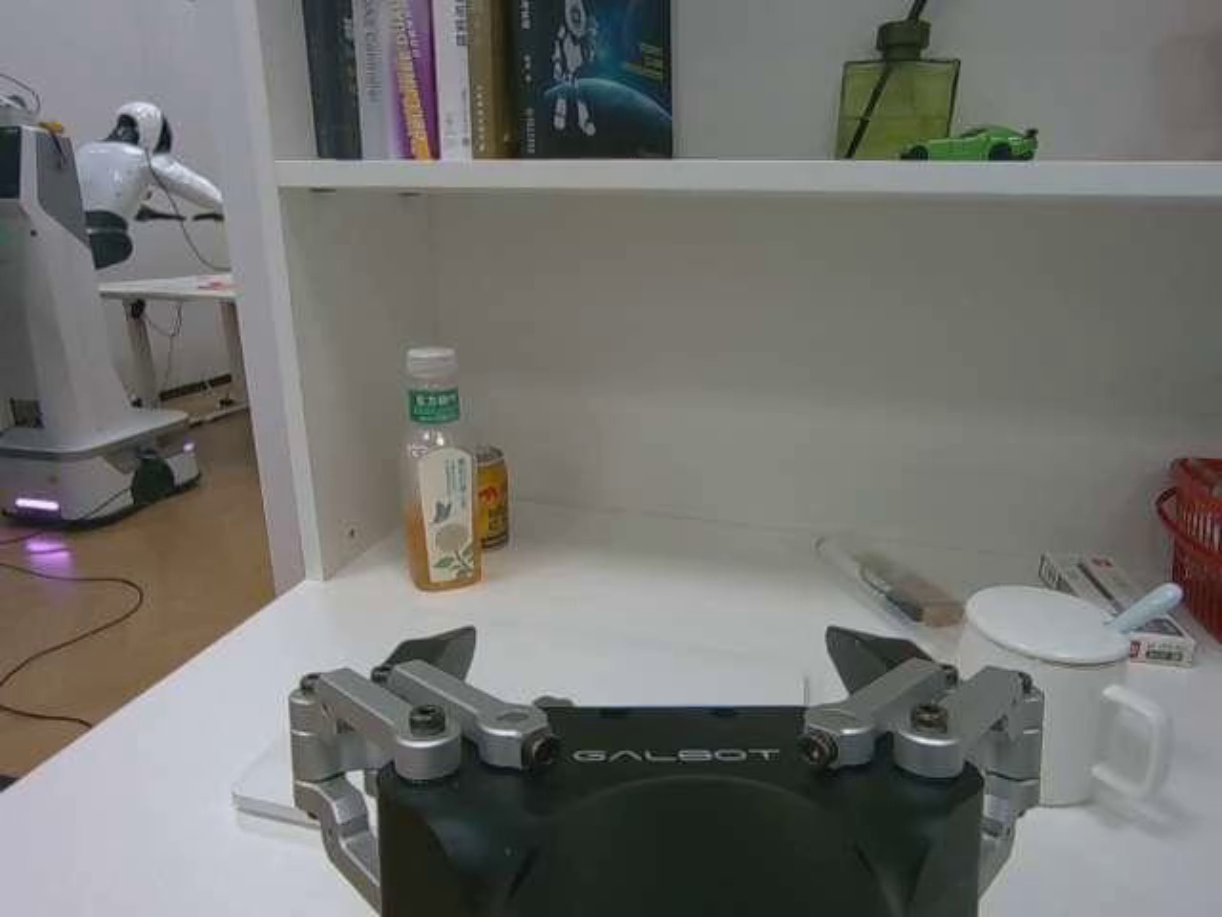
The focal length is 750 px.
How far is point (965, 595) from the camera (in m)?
0.655
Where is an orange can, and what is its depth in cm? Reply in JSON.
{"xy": [499, 472], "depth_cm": 70.4}
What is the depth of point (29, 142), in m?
2.261
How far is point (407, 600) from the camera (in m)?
0.624
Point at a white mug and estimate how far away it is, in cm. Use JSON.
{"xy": [1051, 635], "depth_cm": 40.9}
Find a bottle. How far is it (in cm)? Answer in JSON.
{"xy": [440, 469], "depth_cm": 60.8}
